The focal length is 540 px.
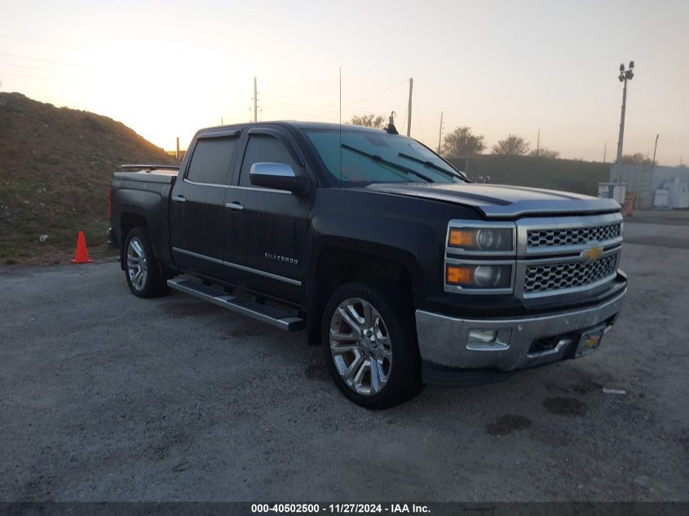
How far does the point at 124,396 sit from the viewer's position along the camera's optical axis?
3865 millimetres

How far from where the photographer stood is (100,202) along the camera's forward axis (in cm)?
1684

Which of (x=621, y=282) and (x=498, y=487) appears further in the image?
(x=621, y=282)

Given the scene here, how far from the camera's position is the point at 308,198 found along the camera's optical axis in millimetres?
4086

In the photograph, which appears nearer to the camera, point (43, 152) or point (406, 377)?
point (406, 377)

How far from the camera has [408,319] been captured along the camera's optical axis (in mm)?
3404

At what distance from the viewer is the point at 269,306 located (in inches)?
193

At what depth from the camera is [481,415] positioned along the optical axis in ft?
12.0

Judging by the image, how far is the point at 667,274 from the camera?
909cm

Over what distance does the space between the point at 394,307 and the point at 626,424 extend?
5.67ft

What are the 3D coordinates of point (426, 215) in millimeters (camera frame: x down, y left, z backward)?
(-254, -488, -3242)

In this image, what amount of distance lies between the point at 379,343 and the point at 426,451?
2.41 ft

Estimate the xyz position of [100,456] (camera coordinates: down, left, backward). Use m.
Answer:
(1.12, 1.38, -3.08)

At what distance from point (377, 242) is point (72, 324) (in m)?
3.83

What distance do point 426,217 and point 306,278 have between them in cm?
122

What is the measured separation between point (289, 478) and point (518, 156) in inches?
3055

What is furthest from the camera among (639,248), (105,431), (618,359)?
(639,248)

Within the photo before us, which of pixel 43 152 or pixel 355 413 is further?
pixel 43 152

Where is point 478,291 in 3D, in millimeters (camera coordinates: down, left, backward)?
(191, -764, -3098)

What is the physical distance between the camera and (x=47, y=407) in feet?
12.1

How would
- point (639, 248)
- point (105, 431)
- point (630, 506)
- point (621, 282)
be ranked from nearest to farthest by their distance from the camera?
point (630, 506), point (105, 431), point (621, 282), point (639, 248)

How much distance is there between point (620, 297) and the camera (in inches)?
148

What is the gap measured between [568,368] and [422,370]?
6.20ft
